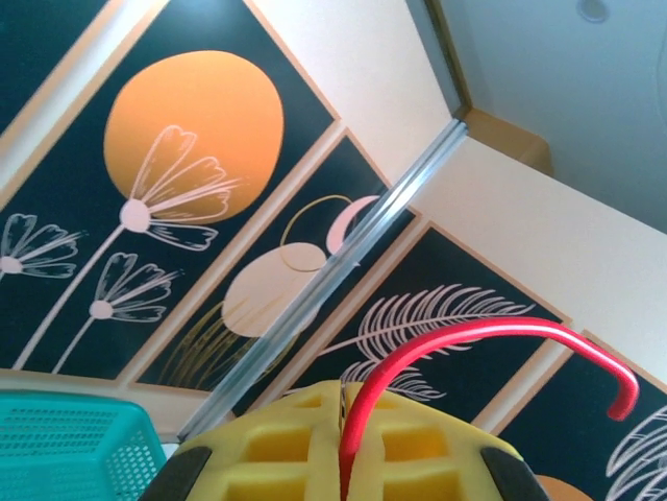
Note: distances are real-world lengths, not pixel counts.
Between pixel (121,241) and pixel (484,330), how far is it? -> 620 millimeters
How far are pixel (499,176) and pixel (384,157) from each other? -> 238 millimeters
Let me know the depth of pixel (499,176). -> 832 millimeters
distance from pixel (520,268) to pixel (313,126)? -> 452 millimeters
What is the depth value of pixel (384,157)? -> 836 millimeters
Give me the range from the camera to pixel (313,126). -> 684 millimeters
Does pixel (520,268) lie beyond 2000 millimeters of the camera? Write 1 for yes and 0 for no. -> 0
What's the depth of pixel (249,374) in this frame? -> 936 millimeters
